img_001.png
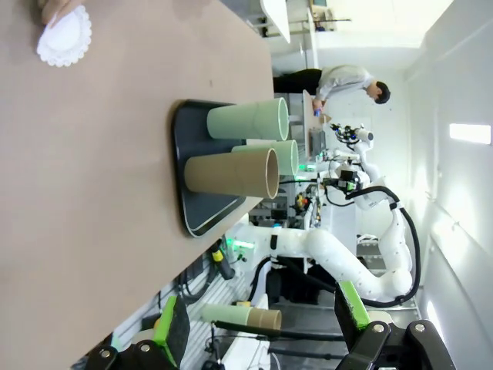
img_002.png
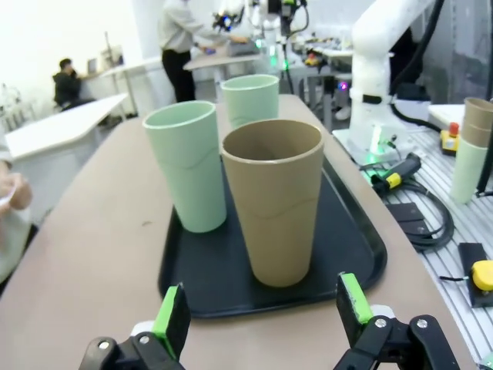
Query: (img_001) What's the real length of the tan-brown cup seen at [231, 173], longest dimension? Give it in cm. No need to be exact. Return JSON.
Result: {"answer_cm": 17}
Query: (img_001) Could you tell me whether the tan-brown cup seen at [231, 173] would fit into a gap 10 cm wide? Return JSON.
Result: {"answer": true}
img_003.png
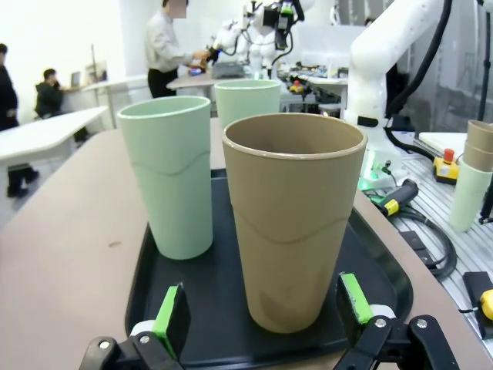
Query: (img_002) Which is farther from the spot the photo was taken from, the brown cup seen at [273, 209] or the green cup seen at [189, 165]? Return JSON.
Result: {"answer": "green cup"}
